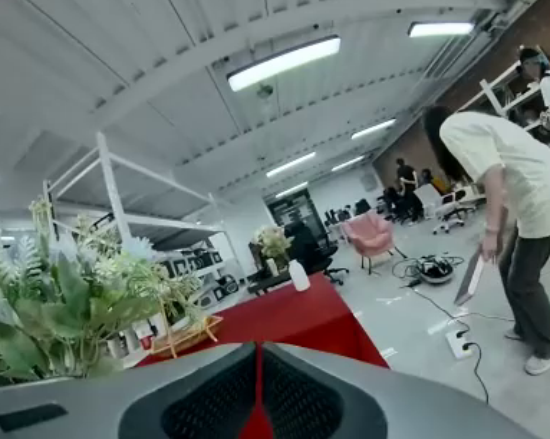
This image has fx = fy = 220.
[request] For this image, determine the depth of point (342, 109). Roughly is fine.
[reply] Maybe 4.1 m.
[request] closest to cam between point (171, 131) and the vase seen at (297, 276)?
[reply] The vase seen at (297, 276) is nearer.
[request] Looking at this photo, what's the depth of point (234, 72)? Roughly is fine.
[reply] It's about 1.8 m away.
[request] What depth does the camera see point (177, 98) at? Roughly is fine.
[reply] I'd say 2.2 m.
